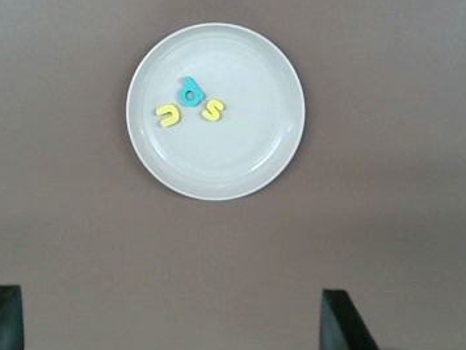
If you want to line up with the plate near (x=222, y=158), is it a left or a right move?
right

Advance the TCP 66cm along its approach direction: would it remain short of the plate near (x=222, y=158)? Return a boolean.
false

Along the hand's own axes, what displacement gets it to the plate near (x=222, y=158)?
3.0cm right, 3.9cm down, 42.2cm forward

